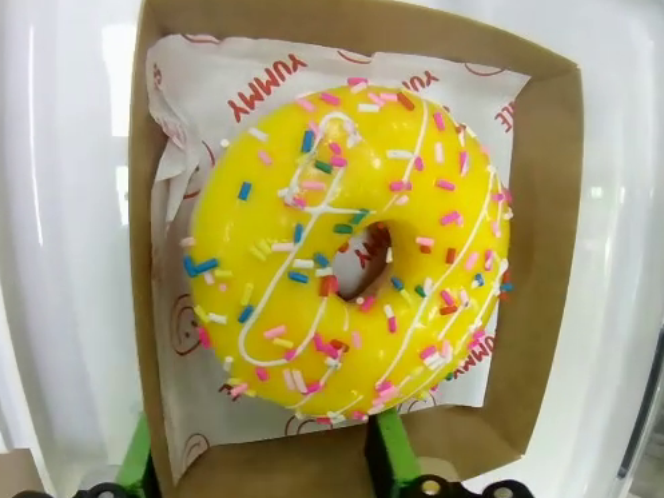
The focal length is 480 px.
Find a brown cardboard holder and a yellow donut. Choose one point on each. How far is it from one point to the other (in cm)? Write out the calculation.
Brown cardboard holder: pixel (249, 485), depth ≈ 14.1 cm
Yellow donut: pixel (358, 156), depth ≈ 10.5 cm
Offset in the image plane ≈ 9.7 cm
Depth offset = 14.1 - 10.5 = 3.6 cm
Distance = √(offset in the image plane² + depth offset²) = √(9.7² + 3.6²) = 10.3 cm
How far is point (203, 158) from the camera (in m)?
0.126
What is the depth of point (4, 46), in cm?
9.8
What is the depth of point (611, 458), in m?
0.224
